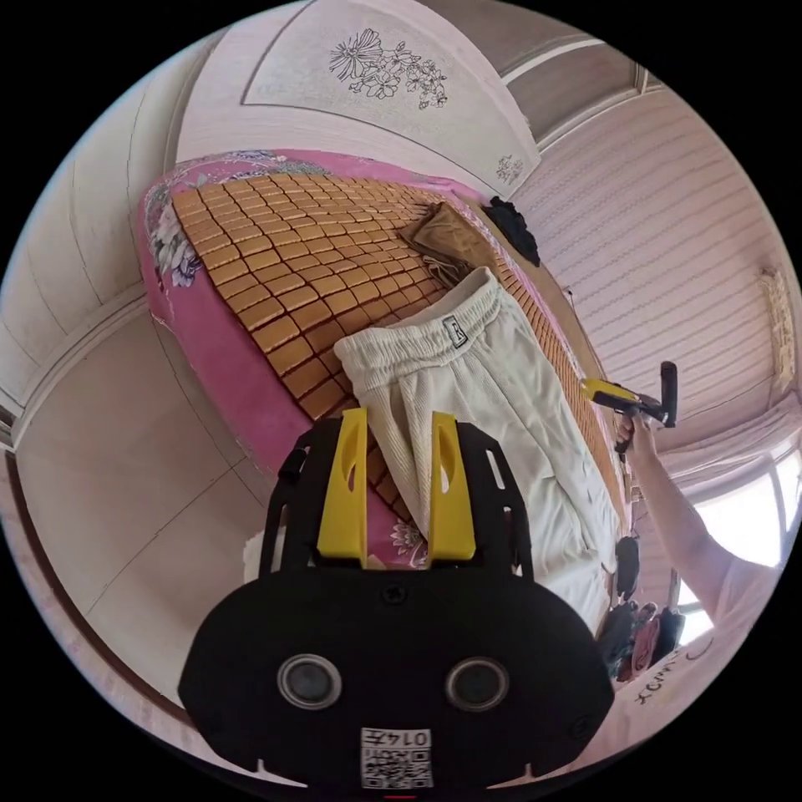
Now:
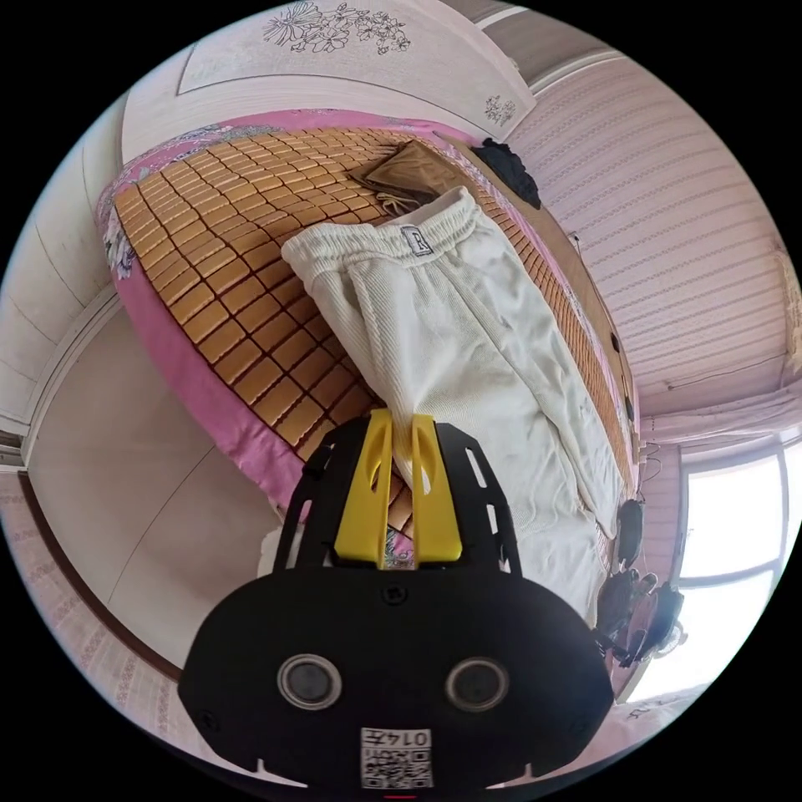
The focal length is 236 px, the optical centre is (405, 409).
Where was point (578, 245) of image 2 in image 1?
[572, 299]
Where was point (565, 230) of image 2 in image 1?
[560, 285]
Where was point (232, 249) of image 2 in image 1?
[313, 289]
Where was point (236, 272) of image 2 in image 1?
[320, 313]
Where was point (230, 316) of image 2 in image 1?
[315, 354]
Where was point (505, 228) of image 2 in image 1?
[515, 289]
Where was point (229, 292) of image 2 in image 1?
[313, 331]
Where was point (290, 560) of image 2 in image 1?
on the gripper
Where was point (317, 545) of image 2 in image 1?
on the gripper
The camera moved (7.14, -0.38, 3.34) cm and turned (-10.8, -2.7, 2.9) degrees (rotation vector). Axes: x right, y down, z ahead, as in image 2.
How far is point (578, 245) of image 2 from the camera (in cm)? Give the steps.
Same point in image 1: (572, 299)
Lens distortion: too large to triangulate
Depth: about 110.1 cm
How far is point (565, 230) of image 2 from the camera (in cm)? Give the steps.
Same point in image 1: (560, 285)
Lens distortion: too large to triangulate
Depth: about 108.5 cm
